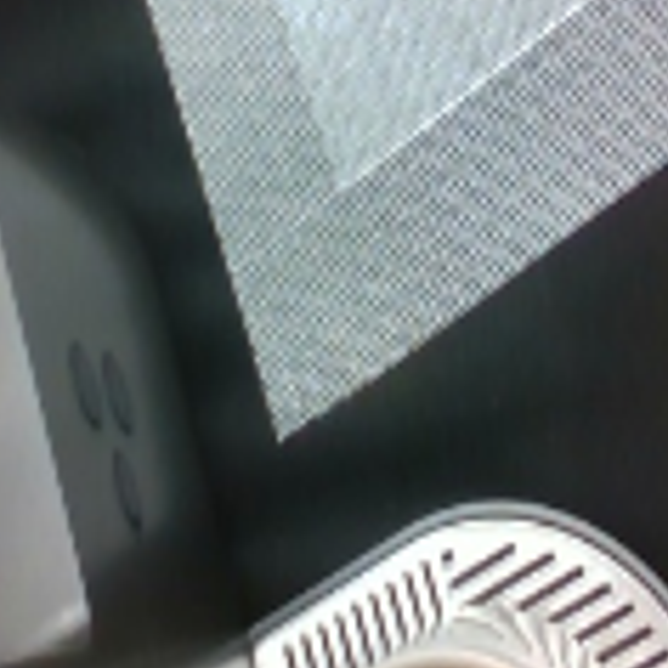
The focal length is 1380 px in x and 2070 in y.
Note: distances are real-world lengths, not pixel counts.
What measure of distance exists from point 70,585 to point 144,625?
0.034 meters

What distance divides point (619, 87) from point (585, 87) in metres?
0.010

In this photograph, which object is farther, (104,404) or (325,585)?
(325,585)

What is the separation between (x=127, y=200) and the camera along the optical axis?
466 millimetres

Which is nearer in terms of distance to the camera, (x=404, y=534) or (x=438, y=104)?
(x=404, y=534)

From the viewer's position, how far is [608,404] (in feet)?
1.399

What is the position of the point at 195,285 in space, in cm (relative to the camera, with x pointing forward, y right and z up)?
(45.8, -4.6, 1.1)

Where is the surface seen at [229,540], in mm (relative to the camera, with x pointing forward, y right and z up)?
(444, -33, -44)

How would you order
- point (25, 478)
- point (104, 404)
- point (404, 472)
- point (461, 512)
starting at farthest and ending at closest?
point (404, 472) > point (461, 512) > point (104, 404) > point (25, 478)

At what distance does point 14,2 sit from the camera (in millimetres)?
481

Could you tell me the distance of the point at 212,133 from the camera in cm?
46.1

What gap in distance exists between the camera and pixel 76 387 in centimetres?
35.0

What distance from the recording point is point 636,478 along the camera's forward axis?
1.389ft

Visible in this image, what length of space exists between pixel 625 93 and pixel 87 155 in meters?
0.177

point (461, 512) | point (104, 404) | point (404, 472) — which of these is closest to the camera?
point (104, 404)

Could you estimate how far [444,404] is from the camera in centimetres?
43.7

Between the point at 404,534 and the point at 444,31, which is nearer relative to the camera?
the point at 404,534

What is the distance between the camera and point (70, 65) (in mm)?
474

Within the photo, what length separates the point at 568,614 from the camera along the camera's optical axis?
401mm

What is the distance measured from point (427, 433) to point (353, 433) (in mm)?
24

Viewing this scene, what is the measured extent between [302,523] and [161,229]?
82mm

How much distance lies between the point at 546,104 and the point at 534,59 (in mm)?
10

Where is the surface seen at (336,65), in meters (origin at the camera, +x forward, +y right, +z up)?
(0.454, 0.001, 0.059)
